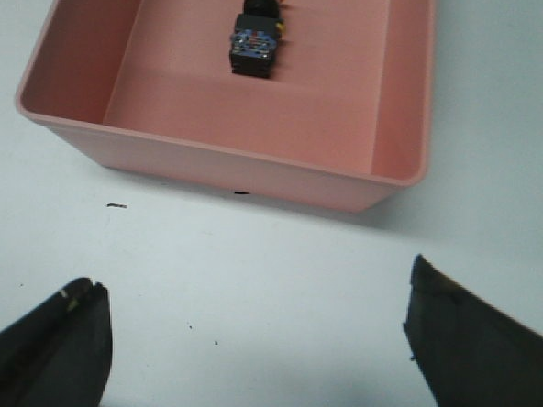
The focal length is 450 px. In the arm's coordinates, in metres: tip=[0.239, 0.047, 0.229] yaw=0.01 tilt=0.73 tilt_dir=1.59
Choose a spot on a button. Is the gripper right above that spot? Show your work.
Button: pixel (258, 31)
Spot straight below the gripper: (262, 342)
Gap right in the image ≈ 0.004 m
Gap up in the image ≈ 0.231 m
Image right, in the arm's axes = (cos(yaw), sin(yaw)) = (cos(0.01), sin(0.01)) = (1.000, 0.010)
Image up, in the arm's axes = (-sin(yaw), cos(yaw)) = (-0.010, 1.000)
Move = gap right × image right + gap up × image up = 0.004 × (1.000, 0.010) + 0.231 × (-0.010, 1.000) = (0.002, 0.231) m
Target = tip + move = (0.239, 0.047) + (0.002, 0.231) = (0.241, 0.278) m
Length of the move = √(0.002² + 0.231²) = 0.231 m
Lined up (within 0.02 m)? 0.231 ≥ 0.02, so no
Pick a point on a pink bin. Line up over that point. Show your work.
Pink bin: pixel (232, 162)
Spot straight below the gripper: (262, 342)
Gap right in the image ≈ -0.014 m
Gap up in the image ≈ 0.098 m
Image right, in the arm's axes = (cos(yaw), sin(yaw)) = (cos(0.01), sin(0.01)) = (1.000, 0.010)
Image up, in the arm's axes = (-sin(yaw), cos(yaw)) = (-0.010, 1.000)
Move = gap right × image right + gap up × image up = -0.014 × (1.000, 0.010) + 0.098 × (-0.010, 1.000) = (-0.015, 0.098) m
Target = tip + move = (0.239, 0.047) + (-0.015, 0.098) = (0.224, 0.145) m
Length of the move = √((-0.015)² + 0.098²) = 0.099 m
Already lined up (within 0.02 m)? 0.099 ≥ 0.02, so no
